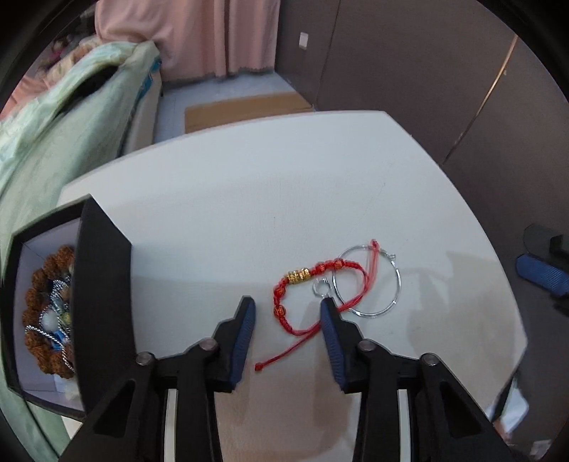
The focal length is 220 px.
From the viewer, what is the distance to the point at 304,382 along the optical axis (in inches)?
4.22

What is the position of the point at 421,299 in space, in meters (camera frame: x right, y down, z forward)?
(0.098, 0.038, 0.135)

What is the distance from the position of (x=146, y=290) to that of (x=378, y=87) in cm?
85.8

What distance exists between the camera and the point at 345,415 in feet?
0.322

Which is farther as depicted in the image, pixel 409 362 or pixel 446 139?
pixel 446 139

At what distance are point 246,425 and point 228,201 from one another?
150 mm

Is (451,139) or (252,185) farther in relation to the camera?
(451,139)

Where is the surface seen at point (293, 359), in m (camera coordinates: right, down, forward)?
(0.004, 0.064, 0.113)

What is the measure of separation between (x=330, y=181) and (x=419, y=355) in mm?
151

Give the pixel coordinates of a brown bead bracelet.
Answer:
[36, 306]

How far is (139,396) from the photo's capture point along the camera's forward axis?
0.045 metres

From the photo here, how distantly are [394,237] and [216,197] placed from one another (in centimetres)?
14.0

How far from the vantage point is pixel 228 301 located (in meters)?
0.125

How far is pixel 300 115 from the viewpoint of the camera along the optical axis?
0.217m

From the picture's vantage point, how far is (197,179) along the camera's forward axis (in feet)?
0.535

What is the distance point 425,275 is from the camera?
14.3cm

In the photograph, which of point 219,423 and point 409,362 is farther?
point 219,423

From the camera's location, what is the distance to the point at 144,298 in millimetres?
118
